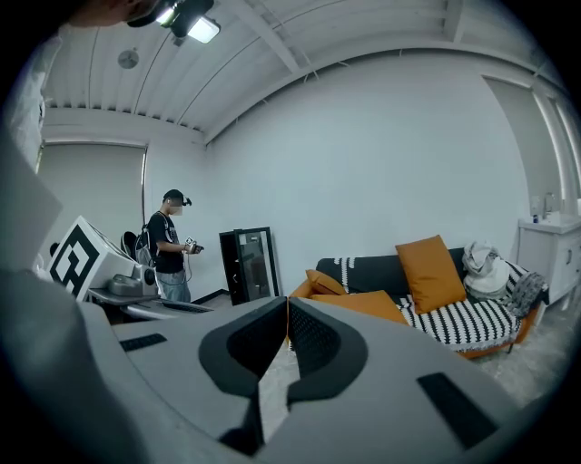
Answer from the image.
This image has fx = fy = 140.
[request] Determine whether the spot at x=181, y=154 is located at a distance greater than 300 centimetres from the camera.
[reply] no
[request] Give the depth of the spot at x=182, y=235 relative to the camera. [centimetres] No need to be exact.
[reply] 181 centimetres
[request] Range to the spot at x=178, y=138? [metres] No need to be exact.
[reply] 1.70 metres
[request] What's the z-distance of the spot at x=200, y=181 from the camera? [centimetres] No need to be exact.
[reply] 210 centimetres
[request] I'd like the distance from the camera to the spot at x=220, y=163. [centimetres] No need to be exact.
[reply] 212 centimetres
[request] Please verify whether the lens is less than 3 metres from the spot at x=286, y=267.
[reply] yes
